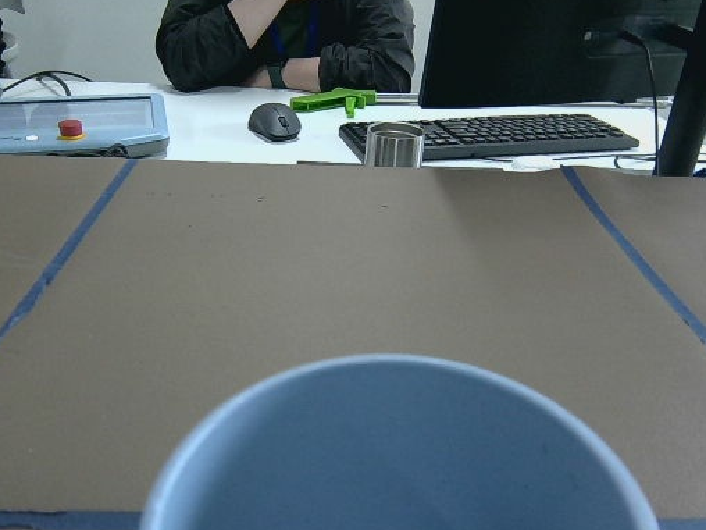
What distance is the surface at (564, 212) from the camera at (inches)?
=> 21.1
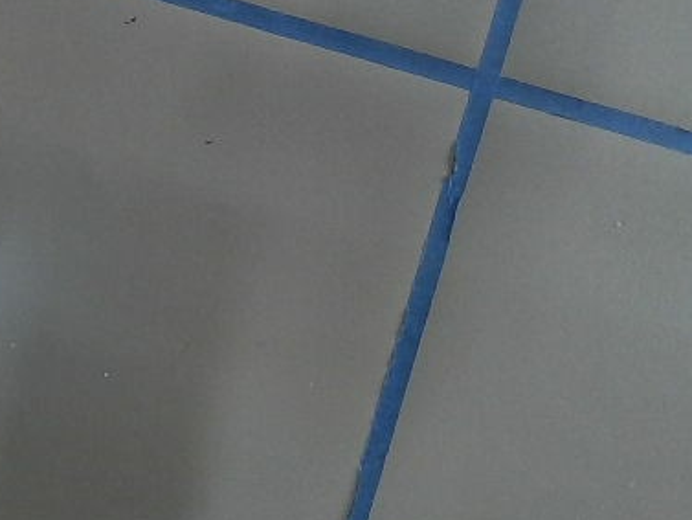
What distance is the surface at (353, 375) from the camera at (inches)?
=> 14.9
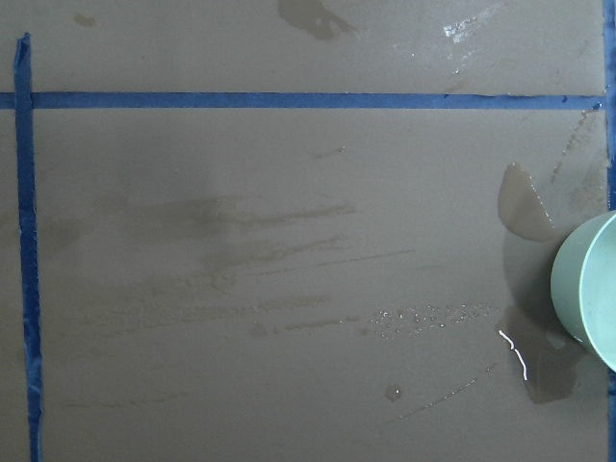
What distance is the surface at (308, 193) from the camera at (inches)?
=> 11.6
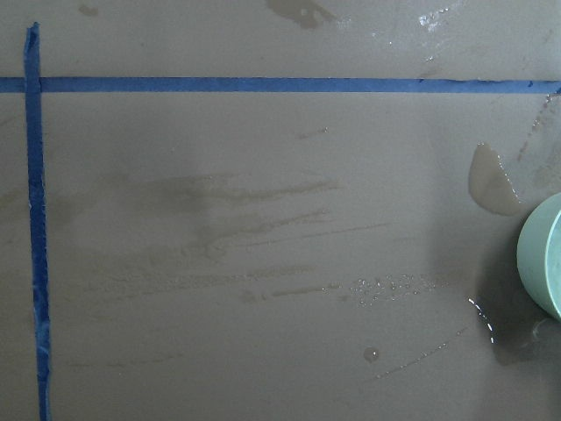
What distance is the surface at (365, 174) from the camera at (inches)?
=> 11.7
